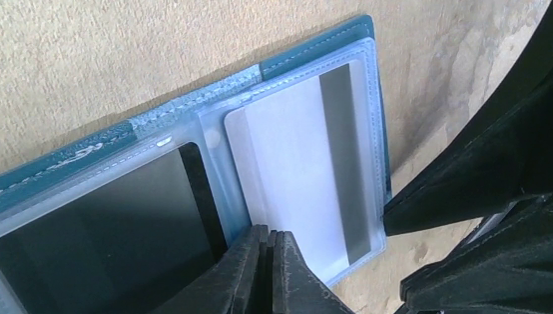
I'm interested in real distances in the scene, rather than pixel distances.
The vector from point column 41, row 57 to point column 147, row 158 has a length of 1.4 inches.
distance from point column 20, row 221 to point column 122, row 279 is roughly 1.3 inches
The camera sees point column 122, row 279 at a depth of 4.8 inches.
